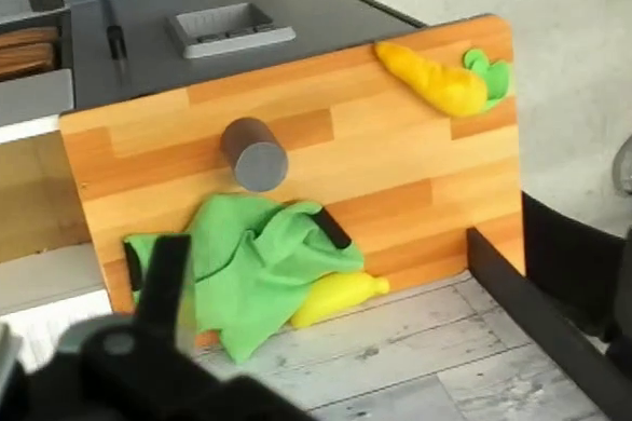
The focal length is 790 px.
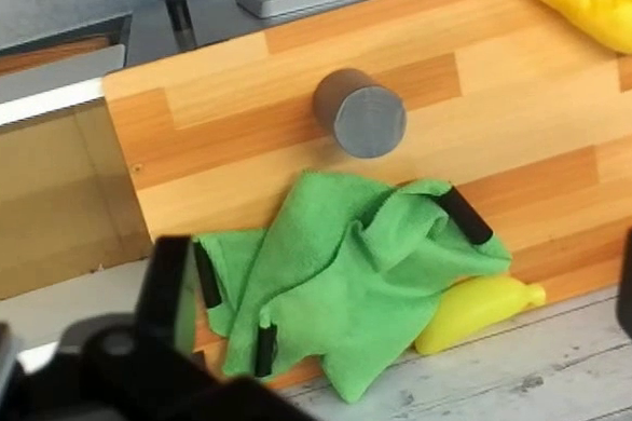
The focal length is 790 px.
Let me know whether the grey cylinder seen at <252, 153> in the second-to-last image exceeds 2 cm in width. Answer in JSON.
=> {"result": true}
